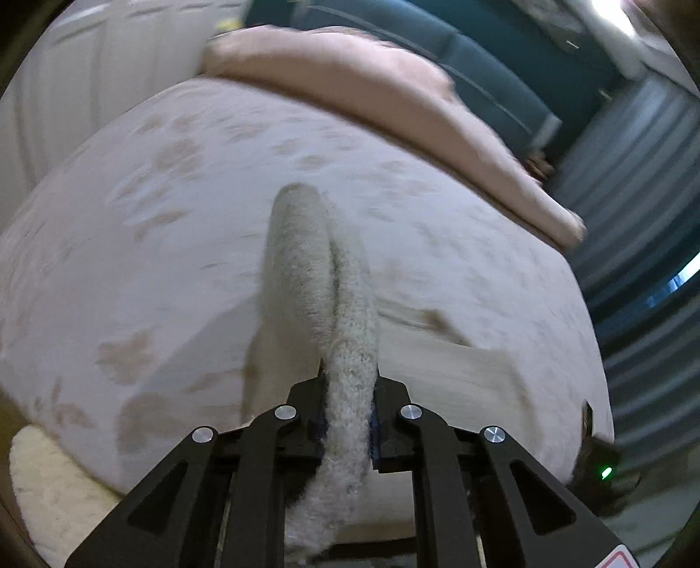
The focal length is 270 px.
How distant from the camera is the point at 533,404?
1.299 ft

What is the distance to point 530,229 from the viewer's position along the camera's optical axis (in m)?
0.963

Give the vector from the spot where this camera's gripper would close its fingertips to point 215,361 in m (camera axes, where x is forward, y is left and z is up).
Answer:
(0.094, 0.126, -0.028)

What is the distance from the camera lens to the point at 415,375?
306 millimetres

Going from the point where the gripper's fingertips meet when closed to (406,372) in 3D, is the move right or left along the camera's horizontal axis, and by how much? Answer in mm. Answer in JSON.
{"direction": "right", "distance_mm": 64}

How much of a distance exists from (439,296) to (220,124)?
1.713 feet

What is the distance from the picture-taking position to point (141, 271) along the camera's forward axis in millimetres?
226

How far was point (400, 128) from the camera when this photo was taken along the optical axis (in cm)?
70.8

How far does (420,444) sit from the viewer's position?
0.063 meters

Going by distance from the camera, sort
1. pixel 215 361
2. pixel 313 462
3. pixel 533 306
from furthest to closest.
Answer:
pixel 533 306, pixel 215 361, pixel 313 462

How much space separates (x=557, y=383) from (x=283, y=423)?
0.668 m

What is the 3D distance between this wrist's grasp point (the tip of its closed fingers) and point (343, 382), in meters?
0.043

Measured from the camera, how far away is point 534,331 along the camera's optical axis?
52.8 centimetres

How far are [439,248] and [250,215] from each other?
345mm

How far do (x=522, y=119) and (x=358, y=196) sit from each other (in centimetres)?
177.9

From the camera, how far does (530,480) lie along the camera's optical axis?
0.045m

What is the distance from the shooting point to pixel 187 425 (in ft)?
0.598

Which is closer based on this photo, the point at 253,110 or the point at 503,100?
the point at 253,110

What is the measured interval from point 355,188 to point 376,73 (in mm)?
473

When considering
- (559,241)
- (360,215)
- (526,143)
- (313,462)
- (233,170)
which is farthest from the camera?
(526,143)

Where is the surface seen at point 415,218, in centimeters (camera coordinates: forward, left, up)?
(51.3, -12.6, 15.0)

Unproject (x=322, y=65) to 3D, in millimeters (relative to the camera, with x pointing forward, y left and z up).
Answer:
(562, 83, 649)

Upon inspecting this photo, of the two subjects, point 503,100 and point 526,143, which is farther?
point 526,143

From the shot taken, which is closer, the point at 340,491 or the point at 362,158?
the point at 340,491

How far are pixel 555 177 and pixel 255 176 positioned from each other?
2.398 m

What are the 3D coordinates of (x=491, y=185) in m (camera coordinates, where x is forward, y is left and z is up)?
(0.819, -0.496, 0.386)

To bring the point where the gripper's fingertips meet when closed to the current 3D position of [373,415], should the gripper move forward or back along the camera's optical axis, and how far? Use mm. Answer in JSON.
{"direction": "back", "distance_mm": 50}
